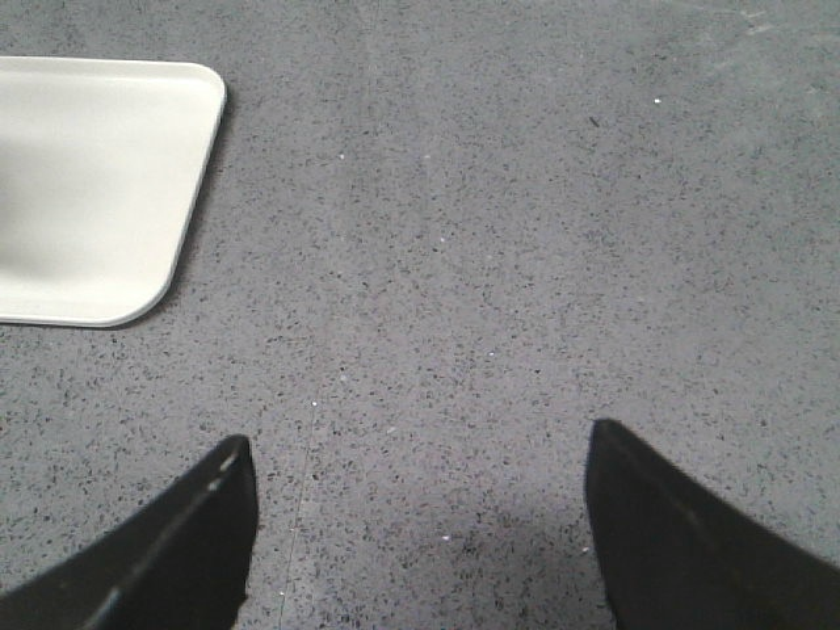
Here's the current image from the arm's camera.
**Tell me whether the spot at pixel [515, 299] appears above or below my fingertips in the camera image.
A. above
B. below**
A

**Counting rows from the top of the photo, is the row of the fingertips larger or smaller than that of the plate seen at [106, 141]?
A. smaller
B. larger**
B

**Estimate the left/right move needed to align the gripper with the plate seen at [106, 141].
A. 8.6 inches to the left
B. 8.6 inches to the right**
A

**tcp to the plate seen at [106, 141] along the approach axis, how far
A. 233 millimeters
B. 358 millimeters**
B

